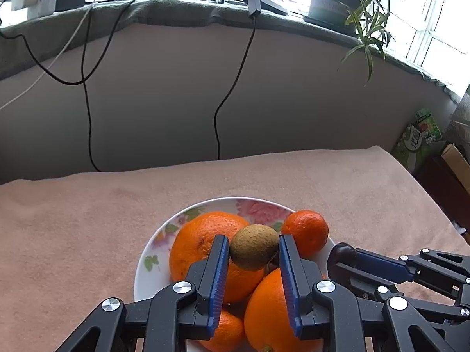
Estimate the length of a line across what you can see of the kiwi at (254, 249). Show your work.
Physical span ≈ 2.4 cm
Edges: (254, 224), (254, 271)
Span in the image = 271 - 224 = 47 px
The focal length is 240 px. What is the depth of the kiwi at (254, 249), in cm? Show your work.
Distance = focal length · physical span / span in the image = 240 · 2.4 / 47 = 12.3 cm
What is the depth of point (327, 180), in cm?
33.7
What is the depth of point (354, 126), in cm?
60.3
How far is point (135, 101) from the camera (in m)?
0.340
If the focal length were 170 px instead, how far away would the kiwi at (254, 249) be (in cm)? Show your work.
Distance = focal length · physical span / span in the image = 170 · 2.4 / 47 = 8.7 cm
